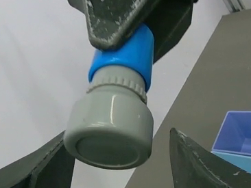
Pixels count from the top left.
Please report the left/right offset of the grey cap at pixel x=110, y=125 from the gripper. Answer: Left: 0.4 centimeters
